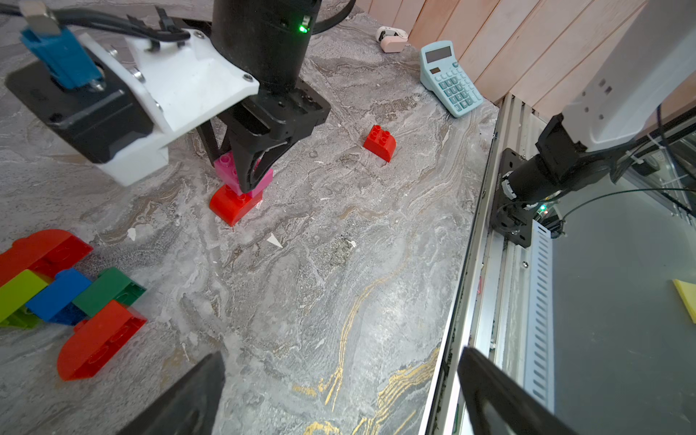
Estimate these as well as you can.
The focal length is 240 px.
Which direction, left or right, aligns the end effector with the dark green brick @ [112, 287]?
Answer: left
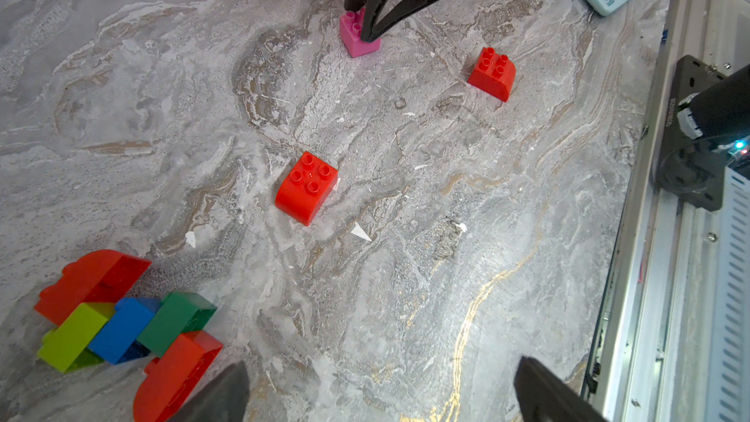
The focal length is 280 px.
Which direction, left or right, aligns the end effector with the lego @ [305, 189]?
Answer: left
